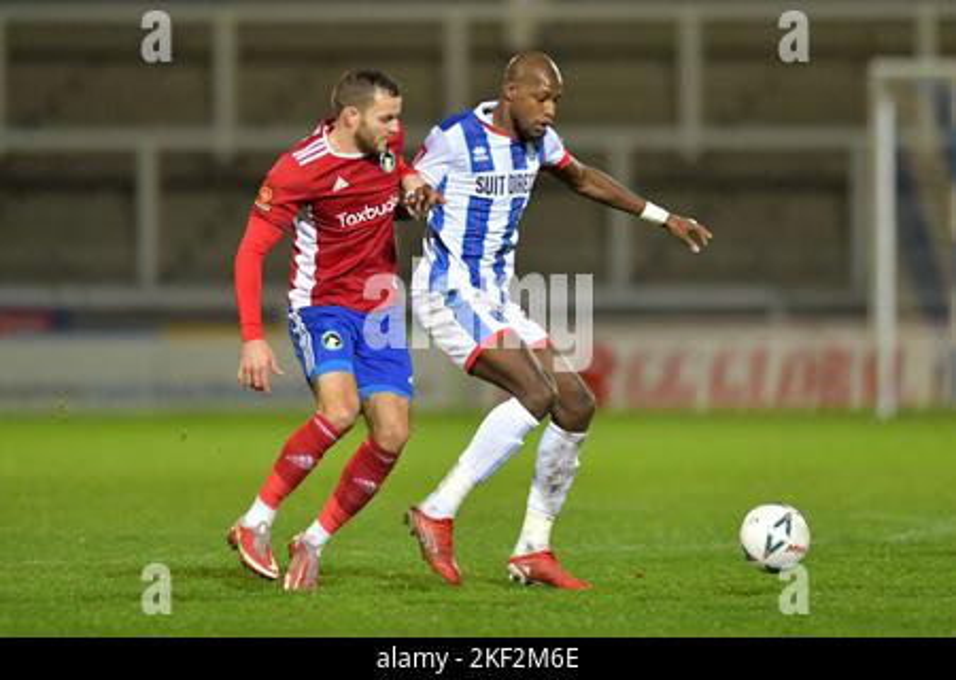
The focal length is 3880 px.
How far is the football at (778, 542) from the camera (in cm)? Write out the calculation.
Edges: (738, 537), (811, 537)
Real span ≈ 29.3 cm
Apparent span = 811 - 738 = 73 px
Depth = focal length · real span / apparent span = 3880 · 29.3 / 73 = 1557.3 cm
